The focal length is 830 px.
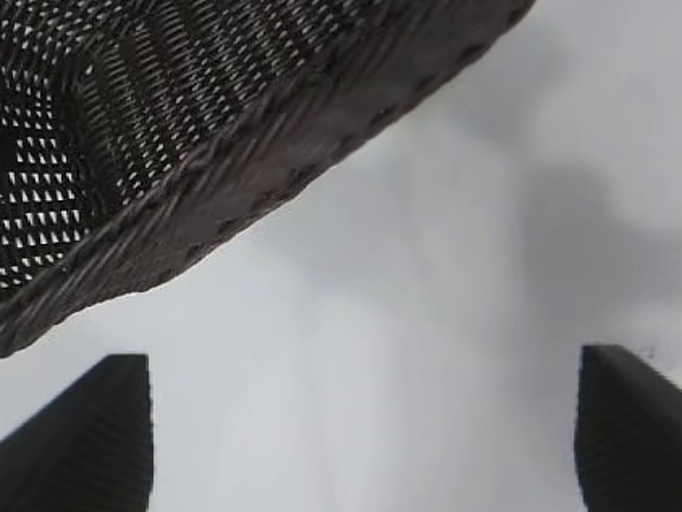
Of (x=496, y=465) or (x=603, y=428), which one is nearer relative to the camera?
(x=603, y=428)

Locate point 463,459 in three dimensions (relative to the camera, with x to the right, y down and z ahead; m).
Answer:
(0.048, 0.079, 0.326)

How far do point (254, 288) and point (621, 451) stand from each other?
0.974 ft

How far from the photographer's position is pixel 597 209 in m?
0.312

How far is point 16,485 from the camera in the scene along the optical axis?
3.29 inches

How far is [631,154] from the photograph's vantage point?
307mm

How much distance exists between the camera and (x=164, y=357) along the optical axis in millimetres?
414

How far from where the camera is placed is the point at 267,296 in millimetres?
387

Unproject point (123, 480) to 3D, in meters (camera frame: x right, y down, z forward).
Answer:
(-0.028, 0.029, 0.109)

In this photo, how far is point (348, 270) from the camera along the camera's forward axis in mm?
365

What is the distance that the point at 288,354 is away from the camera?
37.6 cm

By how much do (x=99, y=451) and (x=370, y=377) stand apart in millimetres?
257

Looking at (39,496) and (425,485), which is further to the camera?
(425,485)

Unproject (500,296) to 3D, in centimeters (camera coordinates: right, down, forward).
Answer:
(6.4, 1.6, 32.8)

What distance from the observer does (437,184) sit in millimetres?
348

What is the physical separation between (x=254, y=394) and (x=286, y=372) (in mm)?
21

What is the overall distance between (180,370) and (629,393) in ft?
1.083

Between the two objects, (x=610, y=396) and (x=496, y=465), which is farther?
(x=496, y=465)

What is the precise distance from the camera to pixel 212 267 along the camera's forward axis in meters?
0.406

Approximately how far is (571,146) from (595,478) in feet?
0.739

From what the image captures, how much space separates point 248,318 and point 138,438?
0.276 metres
